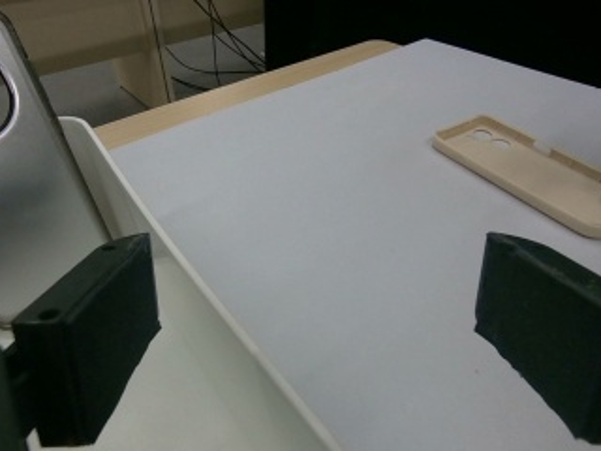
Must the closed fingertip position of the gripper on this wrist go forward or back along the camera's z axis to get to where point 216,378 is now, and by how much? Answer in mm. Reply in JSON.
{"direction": "forward", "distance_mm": 81}

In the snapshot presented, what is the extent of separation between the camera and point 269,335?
0.239 metres

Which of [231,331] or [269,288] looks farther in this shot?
[269,288]

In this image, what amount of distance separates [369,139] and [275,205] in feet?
0.462

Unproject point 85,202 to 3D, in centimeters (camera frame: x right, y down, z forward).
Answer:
(-13.5, -1.5, 25.1)

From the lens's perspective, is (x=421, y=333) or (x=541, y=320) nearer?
(x=541, y=320)

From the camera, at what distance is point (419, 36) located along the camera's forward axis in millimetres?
1241

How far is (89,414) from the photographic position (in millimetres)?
67

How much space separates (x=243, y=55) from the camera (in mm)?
2029

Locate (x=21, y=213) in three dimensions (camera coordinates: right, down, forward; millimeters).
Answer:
(-162, -7, 229)

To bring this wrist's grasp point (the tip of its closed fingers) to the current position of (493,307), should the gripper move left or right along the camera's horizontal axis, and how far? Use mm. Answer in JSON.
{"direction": "right", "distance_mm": 39}

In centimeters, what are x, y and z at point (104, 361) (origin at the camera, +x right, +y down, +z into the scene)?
(-3.5, 2.5, 7.2)

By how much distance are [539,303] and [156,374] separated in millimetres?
197

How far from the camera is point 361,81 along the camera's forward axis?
52.5 cm

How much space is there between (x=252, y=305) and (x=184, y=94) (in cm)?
190.6

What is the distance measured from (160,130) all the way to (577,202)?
41.5 cm

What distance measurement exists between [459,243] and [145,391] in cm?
23.0

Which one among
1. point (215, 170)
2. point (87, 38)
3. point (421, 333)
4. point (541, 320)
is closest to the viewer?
point (541, 320)

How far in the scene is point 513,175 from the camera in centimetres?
36.8

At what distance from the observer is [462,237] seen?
1.008ft

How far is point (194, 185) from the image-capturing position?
1.147 feet

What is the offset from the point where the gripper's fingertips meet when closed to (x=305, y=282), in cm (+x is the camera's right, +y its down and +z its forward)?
(-0.2, 3.0, 15.7)

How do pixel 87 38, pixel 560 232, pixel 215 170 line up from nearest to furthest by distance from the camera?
pixel 560 232 → pixel 215 170 → pixel 87 38

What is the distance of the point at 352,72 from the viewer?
0.546 meters

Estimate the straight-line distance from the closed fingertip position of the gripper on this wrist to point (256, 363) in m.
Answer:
0.044

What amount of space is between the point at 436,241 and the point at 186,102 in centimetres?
36.9

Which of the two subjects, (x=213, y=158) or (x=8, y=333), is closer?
(x=8, y=333)
